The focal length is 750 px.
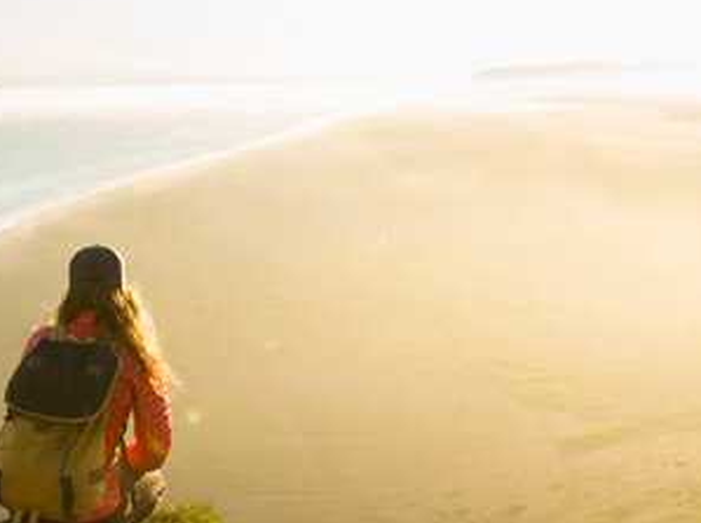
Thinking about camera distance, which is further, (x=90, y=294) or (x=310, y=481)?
(x=310, y=481)

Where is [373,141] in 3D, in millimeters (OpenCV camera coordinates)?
(2122, -10274, 64578)

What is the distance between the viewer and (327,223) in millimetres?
34668

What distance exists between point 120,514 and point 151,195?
36.6 meters

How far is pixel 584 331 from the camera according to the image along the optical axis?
22.1m

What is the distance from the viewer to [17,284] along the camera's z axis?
2594cm

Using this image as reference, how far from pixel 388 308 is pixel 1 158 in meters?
48.0

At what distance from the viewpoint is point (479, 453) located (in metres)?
16.3

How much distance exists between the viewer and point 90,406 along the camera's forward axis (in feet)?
15.9

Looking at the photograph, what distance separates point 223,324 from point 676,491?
13479 mm

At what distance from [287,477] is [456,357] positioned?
672cm

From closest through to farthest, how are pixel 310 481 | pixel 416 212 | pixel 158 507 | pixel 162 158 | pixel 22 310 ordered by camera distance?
pixel 158 507 → pixel 310 481 → pixel 22 310 → pixel 416 212 → pixel 162 158

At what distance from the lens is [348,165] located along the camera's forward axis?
5155 cm

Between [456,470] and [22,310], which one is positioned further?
[22,310]

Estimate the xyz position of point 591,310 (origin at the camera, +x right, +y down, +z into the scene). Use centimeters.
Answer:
(781, 160, 2363)

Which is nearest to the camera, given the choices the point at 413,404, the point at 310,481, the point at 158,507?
the point at 158,507

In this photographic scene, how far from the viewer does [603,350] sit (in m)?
20.8

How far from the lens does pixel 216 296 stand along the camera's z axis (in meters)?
25.1

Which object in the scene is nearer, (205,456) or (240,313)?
(205,456)

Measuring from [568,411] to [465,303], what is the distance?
23.3ft

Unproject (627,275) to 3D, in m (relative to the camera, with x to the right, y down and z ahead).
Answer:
(10.17, 0.53, 26.81)

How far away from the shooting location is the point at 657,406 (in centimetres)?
1781

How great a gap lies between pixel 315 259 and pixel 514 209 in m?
12.6
